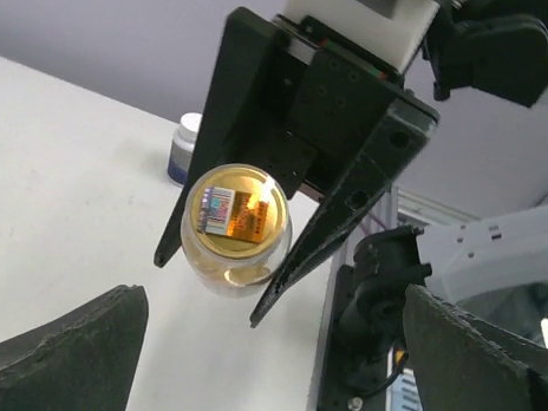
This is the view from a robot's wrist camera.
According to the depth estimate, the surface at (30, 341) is 0.09 m from the camera.
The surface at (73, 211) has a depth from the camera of 0.52 m.
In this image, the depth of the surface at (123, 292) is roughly 0.13 m.
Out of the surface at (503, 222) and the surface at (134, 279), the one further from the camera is the surface at (134, 279).
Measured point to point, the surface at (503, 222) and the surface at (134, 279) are 0.36 m apart.
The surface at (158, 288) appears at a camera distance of 0.49 m.
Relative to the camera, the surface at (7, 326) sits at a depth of 0.41 m.
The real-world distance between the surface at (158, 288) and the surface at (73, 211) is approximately 0.14 m.
